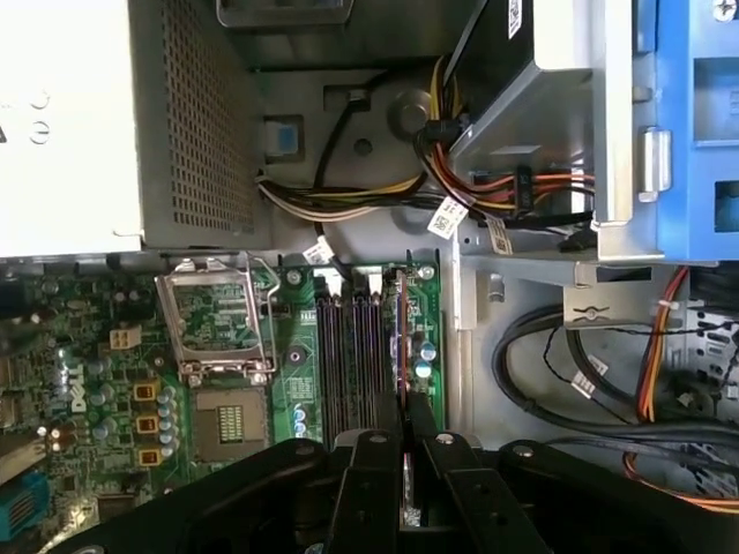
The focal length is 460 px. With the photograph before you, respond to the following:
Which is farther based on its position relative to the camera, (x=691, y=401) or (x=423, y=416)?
(x=691, y=401)

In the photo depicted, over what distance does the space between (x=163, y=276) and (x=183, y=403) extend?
76 mm

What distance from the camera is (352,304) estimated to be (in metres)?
0.243

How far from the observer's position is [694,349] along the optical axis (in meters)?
0.262

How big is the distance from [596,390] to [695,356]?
0.197 feet

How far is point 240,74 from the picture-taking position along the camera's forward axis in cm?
20.8

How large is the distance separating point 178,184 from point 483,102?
10.0 centimetres

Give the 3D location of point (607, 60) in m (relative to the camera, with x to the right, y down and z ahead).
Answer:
(0.052, -0.048, 0.098)

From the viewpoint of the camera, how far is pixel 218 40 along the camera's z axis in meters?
0.172

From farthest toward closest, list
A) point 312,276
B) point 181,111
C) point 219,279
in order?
point 312,276 > point 219,279 > point 181,111

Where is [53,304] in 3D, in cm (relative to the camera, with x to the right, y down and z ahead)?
(-17.3, 1.2, 24.7)

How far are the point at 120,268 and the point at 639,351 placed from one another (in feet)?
0.985

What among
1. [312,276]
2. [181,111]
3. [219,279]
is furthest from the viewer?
[312,276]

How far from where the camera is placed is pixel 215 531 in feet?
0.285

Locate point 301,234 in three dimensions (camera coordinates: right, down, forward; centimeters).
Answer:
(-3.8, -2.7, 25.6)

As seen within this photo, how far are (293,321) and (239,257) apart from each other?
1.88 inches

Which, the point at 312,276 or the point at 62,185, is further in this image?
the point at 312,276

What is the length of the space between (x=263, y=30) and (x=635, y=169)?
94 mm

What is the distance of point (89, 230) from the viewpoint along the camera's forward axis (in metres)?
0.104

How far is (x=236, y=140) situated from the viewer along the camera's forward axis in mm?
190

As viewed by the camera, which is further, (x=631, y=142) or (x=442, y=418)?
(x=442, y=418)

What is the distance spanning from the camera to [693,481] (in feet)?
0.871

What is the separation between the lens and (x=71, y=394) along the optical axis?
0.250 metres
